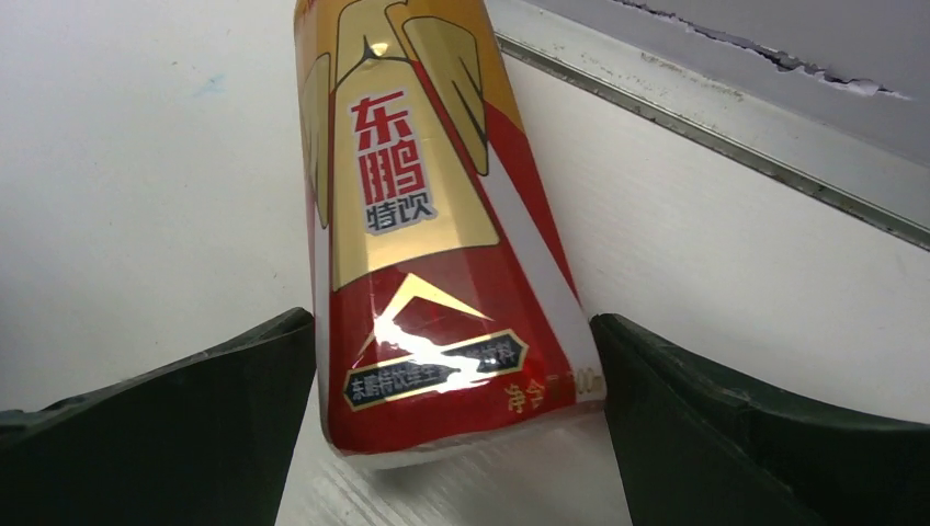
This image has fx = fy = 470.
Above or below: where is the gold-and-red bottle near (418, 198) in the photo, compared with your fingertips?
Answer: In the photo, the gold-and-red bottle near (418, 198) is above the fingertips.
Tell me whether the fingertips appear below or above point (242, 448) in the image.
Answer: In the image, the fingertips are above point (242, 448).
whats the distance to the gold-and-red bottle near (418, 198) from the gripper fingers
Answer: Estimated at 4.9 cm.
